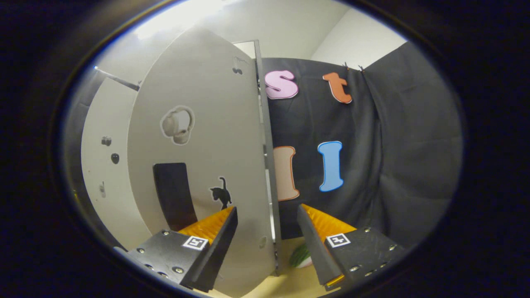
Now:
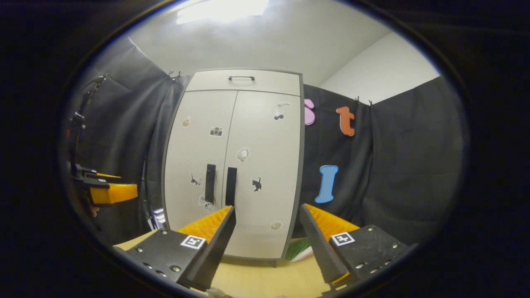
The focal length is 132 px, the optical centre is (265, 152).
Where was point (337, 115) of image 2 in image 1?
[325, 82]
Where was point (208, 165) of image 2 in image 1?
[157, 166]
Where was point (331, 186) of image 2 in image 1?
[337, 168]
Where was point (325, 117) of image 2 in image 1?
[310, 86]
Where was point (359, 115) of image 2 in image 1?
[352, 81]
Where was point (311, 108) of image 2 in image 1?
[291, 79]
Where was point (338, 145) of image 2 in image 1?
[335, 116]
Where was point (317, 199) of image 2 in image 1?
[322, 187]
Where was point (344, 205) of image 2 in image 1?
[358, 189]
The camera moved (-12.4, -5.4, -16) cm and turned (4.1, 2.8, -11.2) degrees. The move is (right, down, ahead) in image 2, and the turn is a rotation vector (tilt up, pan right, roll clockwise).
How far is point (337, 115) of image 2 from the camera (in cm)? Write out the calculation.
Match in image 1: (325, 82)
Lens distortion: too large to triangulate
Depth ≈ 89.2 cm
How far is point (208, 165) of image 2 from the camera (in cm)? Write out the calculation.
Match in image 1: (157, 166)
Lens distortion: too large to triangulate
Depth ≈ 41.3 cm
